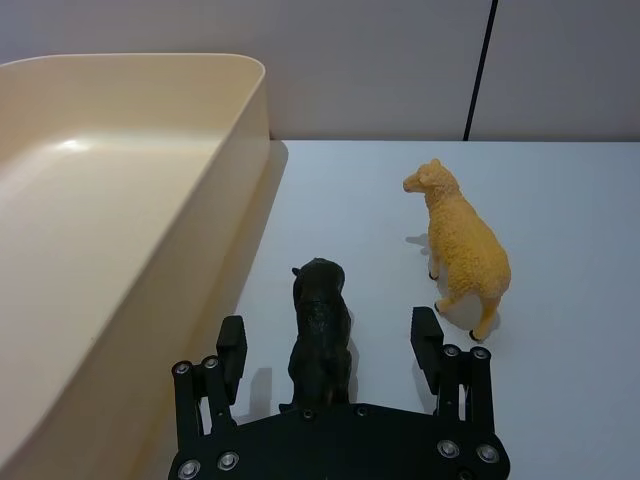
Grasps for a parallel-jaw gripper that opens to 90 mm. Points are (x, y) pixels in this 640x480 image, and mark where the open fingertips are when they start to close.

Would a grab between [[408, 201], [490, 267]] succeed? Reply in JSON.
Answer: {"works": false, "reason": "finger_hits_object"}

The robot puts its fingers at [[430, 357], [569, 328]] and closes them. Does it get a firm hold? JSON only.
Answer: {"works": false, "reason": "misses"}

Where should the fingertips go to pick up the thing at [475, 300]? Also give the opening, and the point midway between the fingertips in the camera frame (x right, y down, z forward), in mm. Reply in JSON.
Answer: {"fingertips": [[398, 251], [498, 225]], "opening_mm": 63, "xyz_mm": [71, -1, 218]}

